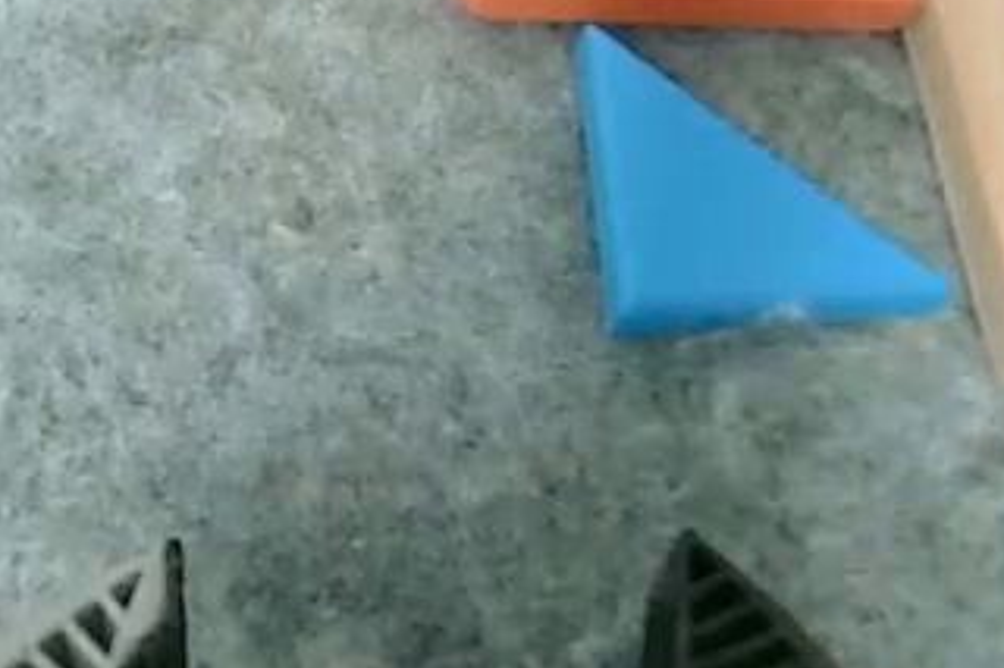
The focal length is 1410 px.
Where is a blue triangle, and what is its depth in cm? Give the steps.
Position in the image: (704, 211)
Endpoints: (640, 338), (773, 155)
Apparent span = √((773 - 640)² + (338 - 155)²) = 226 px
Actual span ≈ 2.3 cm
Distance = focal length × actual span / apparent span = 1410 × 2.3 / 226 = 14.3 cm
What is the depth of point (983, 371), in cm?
15.2
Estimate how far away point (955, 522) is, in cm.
14.8
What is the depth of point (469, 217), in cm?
15.7
